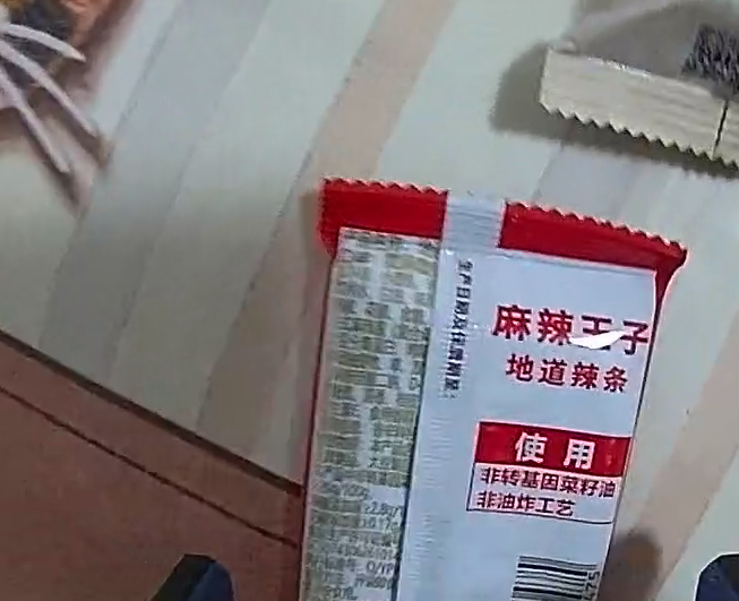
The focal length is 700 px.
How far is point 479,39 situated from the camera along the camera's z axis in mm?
137

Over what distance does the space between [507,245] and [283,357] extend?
0.05 metres

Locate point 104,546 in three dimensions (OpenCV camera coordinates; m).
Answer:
(-0.066, 0.058, 0.155)

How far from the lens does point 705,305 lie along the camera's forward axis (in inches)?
5.26

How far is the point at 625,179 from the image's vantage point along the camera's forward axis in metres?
0.14

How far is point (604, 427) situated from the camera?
127 millimetres

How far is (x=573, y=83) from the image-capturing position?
0.12 meters

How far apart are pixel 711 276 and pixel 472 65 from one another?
0.07 metres

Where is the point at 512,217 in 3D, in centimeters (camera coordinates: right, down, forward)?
(2.6, -1.5, 12.6)

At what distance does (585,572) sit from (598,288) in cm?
5.8

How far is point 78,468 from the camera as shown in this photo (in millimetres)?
155

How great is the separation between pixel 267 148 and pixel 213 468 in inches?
2.77

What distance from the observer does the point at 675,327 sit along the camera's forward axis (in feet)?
0.44

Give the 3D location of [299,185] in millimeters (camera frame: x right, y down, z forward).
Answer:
(-15, -24, 144)

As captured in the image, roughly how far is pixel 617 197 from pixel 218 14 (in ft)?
0.31

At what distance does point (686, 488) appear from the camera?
5.33 inches

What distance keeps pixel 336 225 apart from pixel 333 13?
4.9cm

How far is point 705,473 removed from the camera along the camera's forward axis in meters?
0.14
